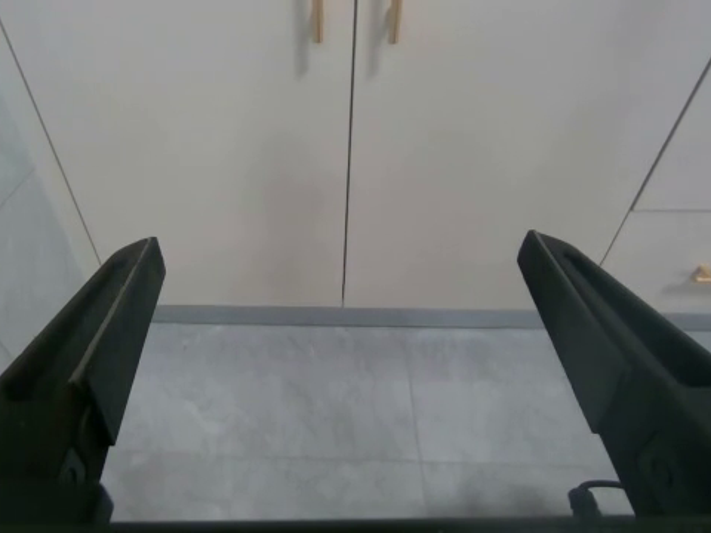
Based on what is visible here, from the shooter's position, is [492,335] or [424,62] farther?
[492,335]

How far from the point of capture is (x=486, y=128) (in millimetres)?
657

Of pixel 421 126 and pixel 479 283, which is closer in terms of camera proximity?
pixel 421 126

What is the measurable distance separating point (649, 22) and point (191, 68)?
1.743 ft

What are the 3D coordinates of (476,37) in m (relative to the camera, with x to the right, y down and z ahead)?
(0.138, -0.265, 0.576)

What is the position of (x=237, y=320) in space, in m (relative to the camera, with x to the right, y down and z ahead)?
(-0.245, 0.112, 0.981)

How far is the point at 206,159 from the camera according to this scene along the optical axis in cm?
66.3

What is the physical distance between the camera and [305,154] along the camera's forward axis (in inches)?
26.33

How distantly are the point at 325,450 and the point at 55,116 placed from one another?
25.62 inches

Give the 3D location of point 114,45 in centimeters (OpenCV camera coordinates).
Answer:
(-28.6, -26.4, 54.9)

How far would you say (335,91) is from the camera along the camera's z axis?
2.000 feet

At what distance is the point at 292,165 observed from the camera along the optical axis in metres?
0.679

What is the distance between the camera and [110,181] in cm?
67.5

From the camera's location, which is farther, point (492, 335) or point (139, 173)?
point (492, 335)

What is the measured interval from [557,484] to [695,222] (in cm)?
46.5

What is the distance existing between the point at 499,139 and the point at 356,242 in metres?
0.259

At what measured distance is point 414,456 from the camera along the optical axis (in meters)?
0.818

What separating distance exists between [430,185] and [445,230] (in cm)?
9.1

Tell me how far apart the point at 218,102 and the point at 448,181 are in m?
0.337

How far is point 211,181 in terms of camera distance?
27.09 inches

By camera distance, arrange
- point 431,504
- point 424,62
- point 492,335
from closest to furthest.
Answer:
1. point 424,62
2. point 431,504
3. point 492,335

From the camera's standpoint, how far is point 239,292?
2.789 ft

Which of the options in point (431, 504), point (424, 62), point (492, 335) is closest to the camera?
point (424, 62)
